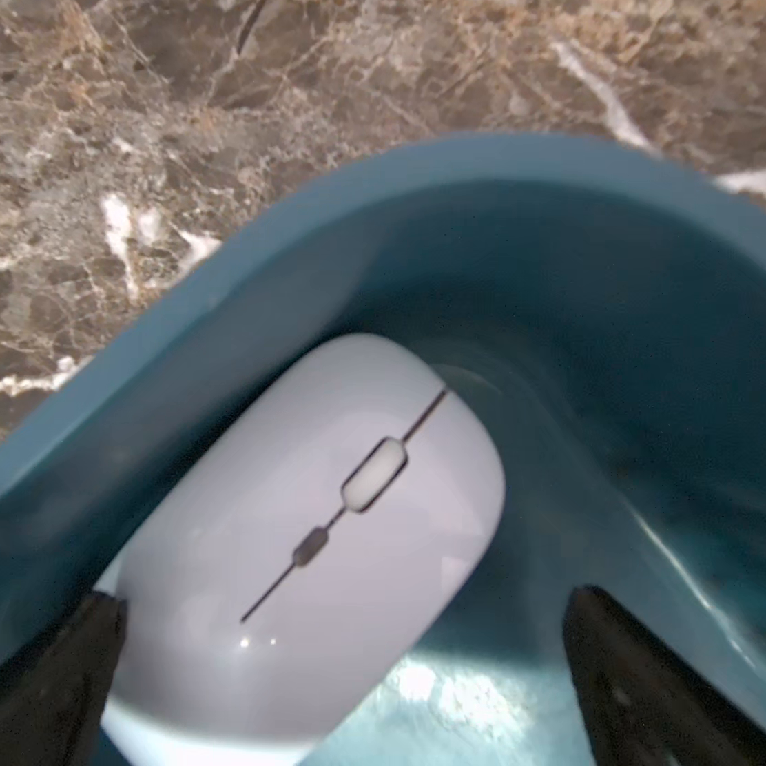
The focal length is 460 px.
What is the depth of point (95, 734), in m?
0.09
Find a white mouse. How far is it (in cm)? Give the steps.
Pixel: (315, 540)
Edges: (184, 477), (392, 666)
Size in the image = sqrt((392 - 184)^2 + (666 - 477)^2) = 281 px
Real size: about 5.6 cm
Distance = focal length * real size / size in the image = 460 * 5.6 / 281 = 9.2 cm
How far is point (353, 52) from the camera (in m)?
0.12
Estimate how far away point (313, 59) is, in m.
0.12
